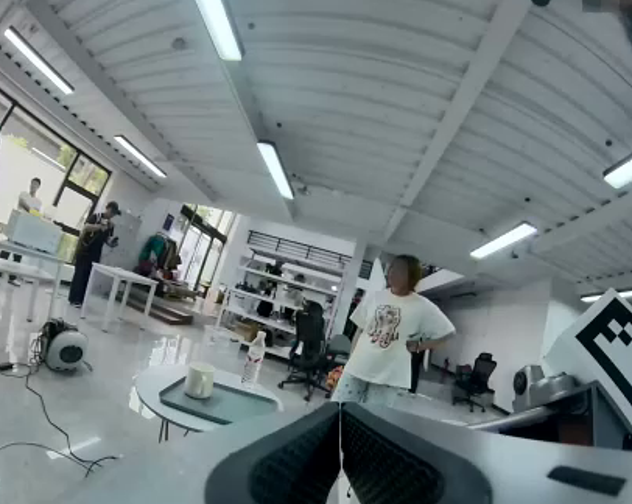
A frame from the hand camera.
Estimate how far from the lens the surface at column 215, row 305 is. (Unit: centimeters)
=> 536.2 centimeters
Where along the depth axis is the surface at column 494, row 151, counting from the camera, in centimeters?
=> 184.5 centimeters
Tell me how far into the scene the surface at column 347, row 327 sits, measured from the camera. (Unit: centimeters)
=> 434.8 centimeters
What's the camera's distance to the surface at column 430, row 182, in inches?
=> 105.4 inches
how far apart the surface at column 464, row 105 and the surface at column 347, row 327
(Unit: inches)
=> 154.3 inches
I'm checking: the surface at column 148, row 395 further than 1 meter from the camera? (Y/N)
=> N
